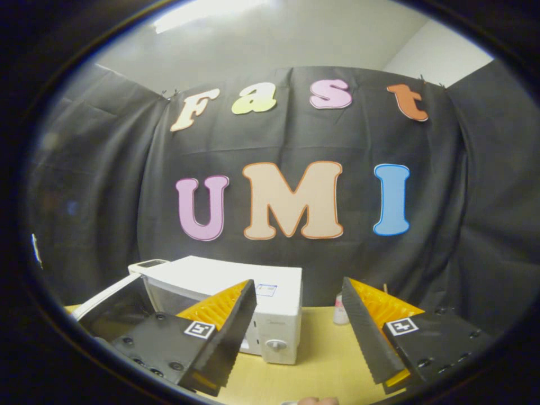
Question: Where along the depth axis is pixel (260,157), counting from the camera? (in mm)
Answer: Around 686mm.

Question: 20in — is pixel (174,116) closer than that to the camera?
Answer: No.

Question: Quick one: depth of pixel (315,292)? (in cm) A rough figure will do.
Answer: Somewhere near 61cm.

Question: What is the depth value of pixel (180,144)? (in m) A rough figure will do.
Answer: It's 0.79m away.

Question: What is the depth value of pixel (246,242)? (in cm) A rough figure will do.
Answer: Estimated at 68cm.

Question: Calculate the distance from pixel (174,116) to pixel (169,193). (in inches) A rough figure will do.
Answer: Straight line: 21in.

